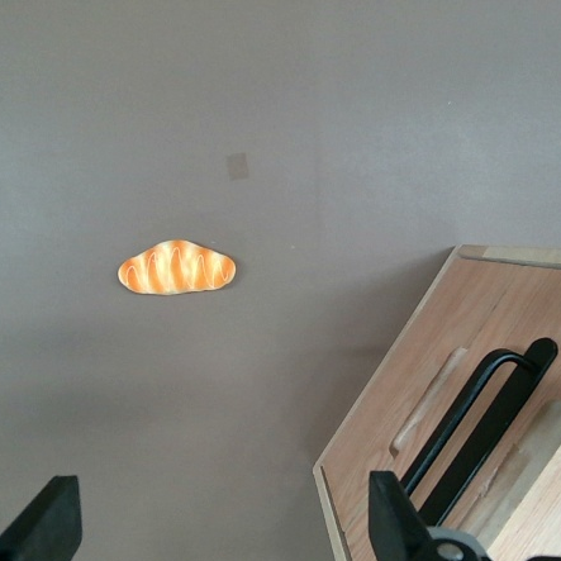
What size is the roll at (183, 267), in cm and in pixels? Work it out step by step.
Actual size ≈ 13.4 cm
Edge pixels: (120, 267), (234, 267)
Size in the image = 234 - 120 = 114 px
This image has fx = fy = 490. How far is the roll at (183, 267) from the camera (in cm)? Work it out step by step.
Distance from the camera = focal length * actual size / size in the image = 490 * 13.4 / 114 = 57.6 cm
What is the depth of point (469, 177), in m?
0.585
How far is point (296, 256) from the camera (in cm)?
59.4
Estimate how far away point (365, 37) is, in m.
0.560
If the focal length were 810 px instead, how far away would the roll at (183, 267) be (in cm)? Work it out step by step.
Distance from the camera = focal length * actual size / size in the image = 810 * 13.4 / 114 = 95.2 cm
